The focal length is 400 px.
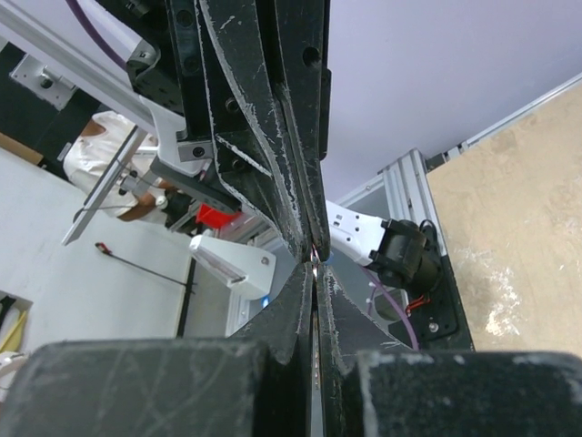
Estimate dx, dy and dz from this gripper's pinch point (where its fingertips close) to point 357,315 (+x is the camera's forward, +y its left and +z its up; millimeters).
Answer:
(-54, -7, 5)

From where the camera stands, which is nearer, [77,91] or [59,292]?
[77,91]

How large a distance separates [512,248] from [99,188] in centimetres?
103.0

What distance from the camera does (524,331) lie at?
0.49 meters

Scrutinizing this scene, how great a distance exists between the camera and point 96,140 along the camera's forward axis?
1596mm

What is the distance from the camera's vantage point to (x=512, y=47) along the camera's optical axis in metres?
0.64

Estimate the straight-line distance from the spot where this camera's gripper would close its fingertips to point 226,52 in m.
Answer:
0.10

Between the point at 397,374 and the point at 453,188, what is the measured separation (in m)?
0.72

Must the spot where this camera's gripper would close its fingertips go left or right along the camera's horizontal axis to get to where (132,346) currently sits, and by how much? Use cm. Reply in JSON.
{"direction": "left", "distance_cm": 2.3}

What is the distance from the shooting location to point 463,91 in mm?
707

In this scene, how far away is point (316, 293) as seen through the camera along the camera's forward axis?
11.3 cm

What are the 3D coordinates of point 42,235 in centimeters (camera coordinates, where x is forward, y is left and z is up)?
(249.4, 150.5, -10.3)

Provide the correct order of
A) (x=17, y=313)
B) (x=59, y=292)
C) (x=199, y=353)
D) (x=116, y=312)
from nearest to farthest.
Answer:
(x=199, y=353), (x=17, y=313), (x=59, y=292), (x=116, y=312)

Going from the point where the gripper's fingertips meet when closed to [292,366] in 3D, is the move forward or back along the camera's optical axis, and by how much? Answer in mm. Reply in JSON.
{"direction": "back", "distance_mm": 98}

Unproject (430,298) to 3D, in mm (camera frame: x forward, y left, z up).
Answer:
(608, -221, -126)

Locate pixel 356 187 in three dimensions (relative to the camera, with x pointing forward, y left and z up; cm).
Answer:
(90.6, -15.4, 7.2)

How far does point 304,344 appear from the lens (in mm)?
79

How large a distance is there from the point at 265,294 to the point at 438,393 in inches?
36.38

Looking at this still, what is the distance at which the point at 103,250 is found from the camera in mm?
2737

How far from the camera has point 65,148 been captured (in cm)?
105.7

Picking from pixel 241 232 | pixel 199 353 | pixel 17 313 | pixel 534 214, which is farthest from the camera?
pixel 17 313

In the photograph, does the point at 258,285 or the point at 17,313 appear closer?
the point at 258,285

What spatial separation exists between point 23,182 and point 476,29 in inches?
108.14

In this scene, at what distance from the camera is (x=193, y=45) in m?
0.17

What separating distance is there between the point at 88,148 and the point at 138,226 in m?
1.53

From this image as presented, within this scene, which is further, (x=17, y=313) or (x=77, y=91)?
(x=17, y=313)

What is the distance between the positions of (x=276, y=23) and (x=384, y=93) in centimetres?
61.6
